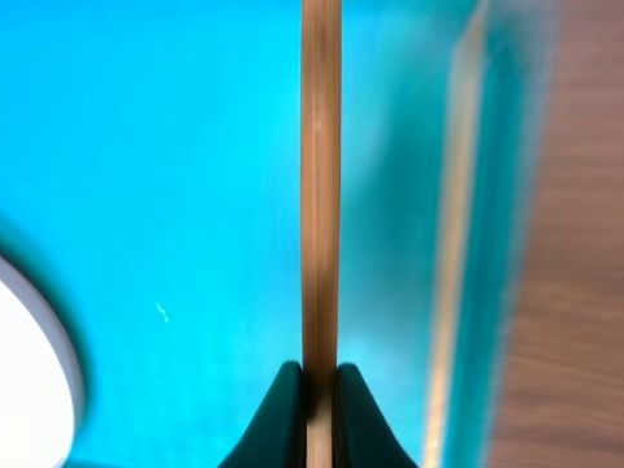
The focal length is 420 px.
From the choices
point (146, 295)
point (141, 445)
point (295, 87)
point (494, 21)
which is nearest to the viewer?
point (494, 21)

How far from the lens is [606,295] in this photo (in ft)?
0.587

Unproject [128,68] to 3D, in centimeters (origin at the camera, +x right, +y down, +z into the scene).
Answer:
(-8.6, -7.7, 19.6)

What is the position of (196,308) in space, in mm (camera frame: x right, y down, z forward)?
(-62, 40, 228)

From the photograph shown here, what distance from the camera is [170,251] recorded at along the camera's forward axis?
0.221 m

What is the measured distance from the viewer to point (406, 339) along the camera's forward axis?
20.5 cm

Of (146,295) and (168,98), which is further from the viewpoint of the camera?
(146,295)

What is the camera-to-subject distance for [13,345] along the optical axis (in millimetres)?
259

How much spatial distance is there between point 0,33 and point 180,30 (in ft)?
0.317

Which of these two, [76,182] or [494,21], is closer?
[494,21]

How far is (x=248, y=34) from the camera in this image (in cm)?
17.9

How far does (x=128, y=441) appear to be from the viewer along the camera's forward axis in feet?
0.894

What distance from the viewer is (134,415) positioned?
0.264 meters

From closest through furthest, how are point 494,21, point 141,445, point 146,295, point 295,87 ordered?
point 494,21
point 295,87
point 146,295
point 141,445

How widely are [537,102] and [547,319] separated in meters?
0.095

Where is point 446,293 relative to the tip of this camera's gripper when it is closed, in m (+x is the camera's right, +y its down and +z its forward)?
(0.061, -0.007, 0.099)

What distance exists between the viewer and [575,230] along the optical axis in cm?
17.4

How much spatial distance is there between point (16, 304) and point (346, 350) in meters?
0.191

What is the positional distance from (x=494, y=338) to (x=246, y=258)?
125mm

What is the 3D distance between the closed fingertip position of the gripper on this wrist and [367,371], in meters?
0.129

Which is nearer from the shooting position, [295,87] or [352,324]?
[295,87]

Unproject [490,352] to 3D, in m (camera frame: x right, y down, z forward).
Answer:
(0.085, 0.057, 0.199)

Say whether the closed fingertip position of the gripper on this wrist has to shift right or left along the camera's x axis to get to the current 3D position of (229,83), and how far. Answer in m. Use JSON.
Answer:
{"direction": "left", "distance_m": 0.038}

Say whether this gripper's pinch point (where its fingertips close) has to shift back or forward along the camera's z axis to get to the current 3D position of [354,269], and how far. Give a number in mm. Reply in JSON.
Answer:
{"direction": "forward", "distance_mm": 106}

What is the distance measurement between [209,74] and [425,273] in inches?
5.23

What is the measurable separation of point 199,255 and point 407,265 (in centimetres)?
10.5

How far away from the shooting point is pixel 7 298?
244 mm
